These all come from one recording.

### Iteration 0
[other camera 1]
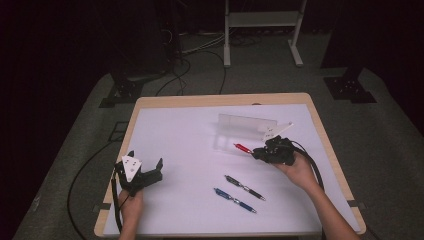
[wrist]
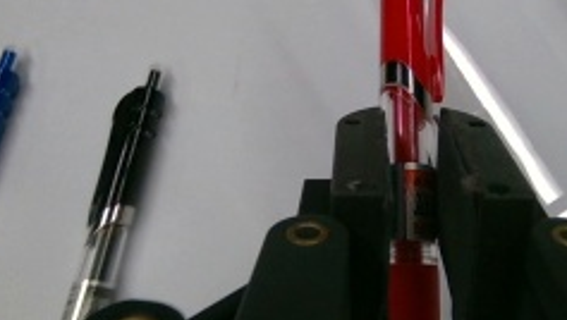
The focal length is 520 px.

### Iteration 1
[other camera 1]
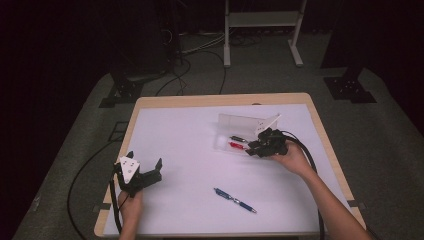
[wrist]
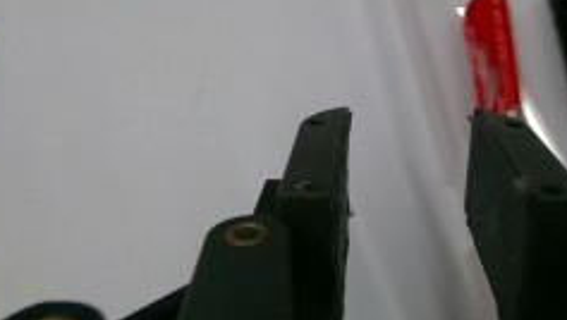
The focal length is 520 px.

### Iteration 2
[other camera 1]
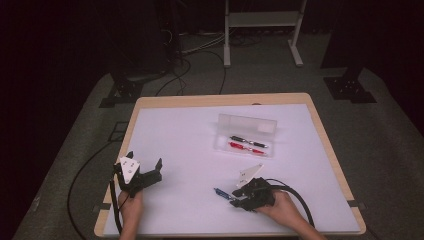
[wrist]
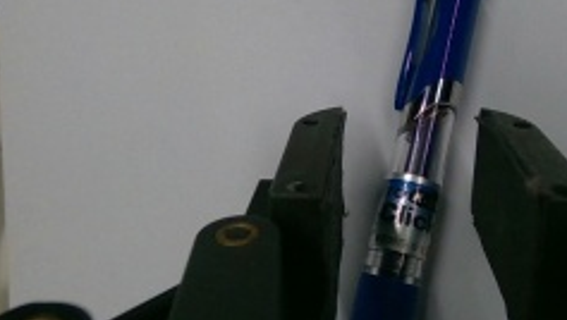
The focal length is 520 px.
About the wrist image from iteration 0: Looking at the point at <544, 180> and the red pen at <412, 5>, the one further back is the point at <544, 180>.
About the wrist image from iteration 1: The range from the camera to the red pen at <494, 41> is 15.6 cm.
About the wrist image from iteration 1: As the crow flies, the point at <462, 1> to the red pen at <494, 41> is 2.9 cm.
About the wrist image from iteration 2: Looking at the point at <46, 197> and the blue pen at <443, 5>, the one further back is the point at <46, 197>.
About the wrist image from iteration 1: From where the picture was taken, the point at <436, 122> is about 16.4 cm away.
